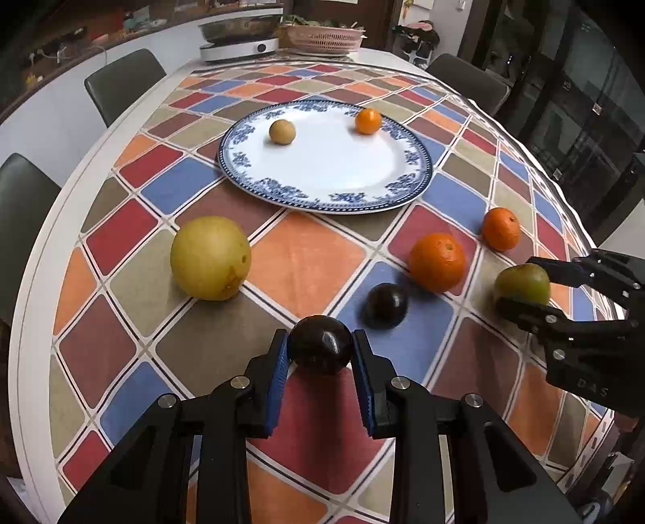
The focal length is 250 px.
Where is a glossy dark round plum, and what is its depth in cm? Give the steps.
Location: (319, 344)
Endpoints: (312, 370), (328, 316)
Size in the image = sqrt((328 - 312)^2 + (370 - 316)^2) = 56 px
Actual size ≈ 2.5 cm
Distance from the camera = focal length * actual size / size in the image = 250 * 2.5 / 56 = 11.2 cm
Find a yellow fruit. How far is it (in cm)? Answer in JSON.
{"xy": [211, 250], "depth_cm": 11.6}
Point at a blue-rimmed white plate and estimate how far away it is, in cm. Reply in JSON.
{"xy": [334, 168], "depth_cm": 21.3}
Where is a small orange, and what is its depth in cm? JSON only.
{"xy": [437, 264], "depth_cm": 13.8}
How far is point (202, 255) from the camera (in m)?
0.114
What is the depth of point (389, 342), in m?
0.141
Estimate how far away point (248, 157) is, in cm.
20.7
